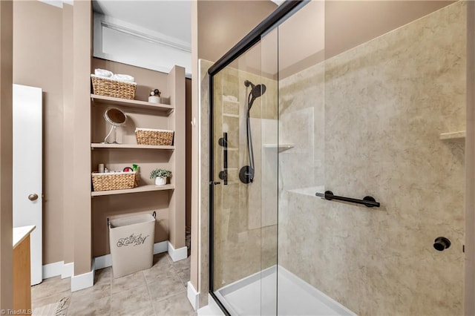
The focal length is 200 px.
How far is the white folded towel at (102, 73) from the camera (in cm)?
200.0
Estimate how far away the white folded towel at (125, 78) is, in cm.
214.6
